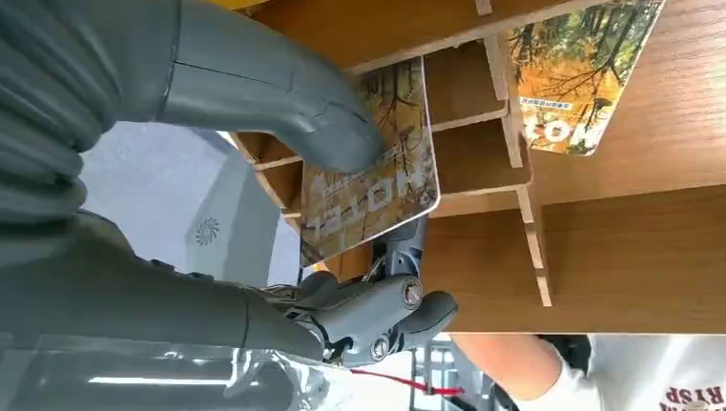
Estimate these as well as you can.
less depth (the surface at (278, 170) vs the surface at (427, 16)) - The surface at (427, 16).
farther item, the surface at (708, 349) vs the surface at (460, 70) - The surface at (708, 349).
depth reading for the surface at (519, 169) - 5.8 in.
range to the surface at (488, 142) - 6.2 in.
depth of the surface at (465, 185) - 6.1 in.
